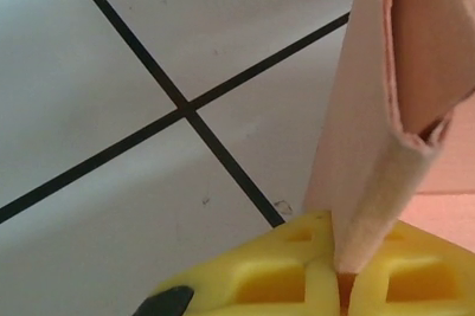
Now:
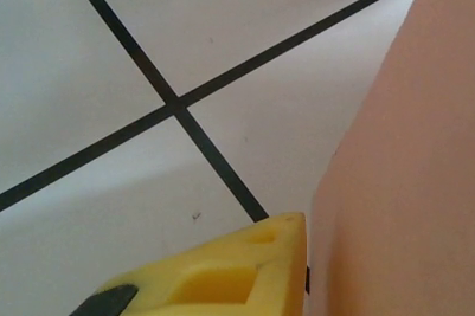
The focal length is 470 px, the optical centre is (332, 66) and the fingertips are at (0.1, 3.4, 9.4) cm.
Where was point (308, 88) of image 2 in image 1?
[304, 89]
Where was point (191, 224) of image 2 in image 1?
[201, 209]
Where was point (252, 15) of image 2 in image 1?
[254, 28]
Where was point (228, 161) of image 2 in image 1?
[232, 155]
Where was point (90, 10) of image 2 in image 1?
[110, 30]
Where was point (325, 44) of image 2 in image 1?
[317, 50]
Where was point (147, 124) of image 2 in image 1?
[161, 126]
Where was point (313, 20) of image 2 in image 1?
[309, 30]
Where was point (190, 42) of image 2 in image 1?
[198, 53]
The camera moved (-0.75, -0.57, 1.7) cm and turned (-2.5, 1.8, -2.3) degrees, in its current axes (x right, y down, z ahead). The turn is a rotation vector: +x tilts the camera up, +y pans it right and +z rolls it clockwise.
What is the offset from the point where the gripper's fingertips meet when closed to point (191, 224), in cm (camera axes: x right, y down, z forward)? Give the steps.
Same point in image 1: (201, 209)
Lens distortion: small
Corrected for the turn = (201, 209) rotated by (2.5, -1.8, 2.3) degrees = (181, 182)
Shift in y = 182 − 224 = -42 px
Pixels from centre = 182 − 66 = 116 px
Depth = (focal length × move down − pixels from centre × move ahead) ÷ shift = (470 × (-0.57) − 116 × 1.7) ÷ (-42) = (-267.9 − 197.2) ÷ (-42) = -465.1 ÷ (-42) = 11.1 cm
Right of the camera = (x − centre x) × depth ÷ focal length = (191 − 332) × 11.1 ÷ 470 = -3.3 cm
Down from the camera = (y − centre y) × depth ÷ focal length = (224 − 66) × 11.1 ÷ 470 = 3.7 cm
Offset = (right, down, depth) − fingertips = (-3.3, 3.7, 11.1) − (0.1, 3.4, 9.4) = (-3.4, 0.3, 1.7) cm
Between the fingers? maybe
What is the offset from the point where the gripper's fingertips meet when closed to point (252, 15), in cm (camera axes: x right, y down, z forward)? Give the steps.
Same point in image 1: (254, 28)
Lens distortion: small
Corrected for the turn = (254, 28) rotated by (2.5, -1.8, 2.3) degrees = (240, 4)
Shift in x = 240 − 252 = -12 px
Pixels from centre = 240 − 332 = -92 px
Depth = (focal length × move right − pixels from centre × move ahead) ÷ shift = (470 × (-0.75) − (-92) × 1.7) ÷ (-12) = (-352.5 − (-156.4)) ÷ (-12) = -196.1 ÷ (-12) = 16.3 cm
Right of the camera = (x − centre x) × depth ÷ focal length = (252 − 332) × 16.3 ÷ 470 = -2.8 cm
Down from the camera = (y − centre y) × depth ÷ focal length = (15 − 66) × 16.3 ÷ 470 = -1.8 cm
Offset = (right, down, depth) − fingertips = (-2.8, -1.8, 16.3) − (0.1, 3.4, 9.4) = (-2.9, -5.2, 6.9) cm
Between the fingers? no
